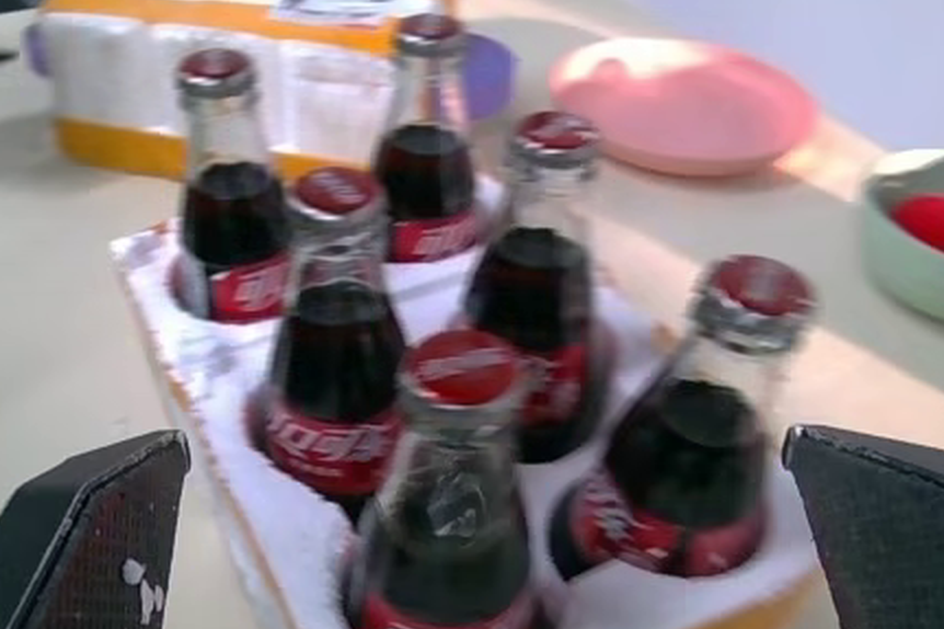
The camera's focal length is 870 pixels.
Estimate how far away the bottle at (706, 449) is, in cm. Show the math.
Actual size ≈ 9.3 cm
Edge pixels: (634, 565), (809, 286)
Size in the image = √((809 - 634)² + (565 - 286)²) = 329 px
Distance from the camera = focal length · actual size / size in the image = 870 · 9.3 / 329 = 24.6 cm
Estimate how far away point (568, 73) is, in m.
0.684
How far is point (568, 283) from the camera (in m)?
0.292
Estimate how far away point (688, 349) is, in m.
0.231
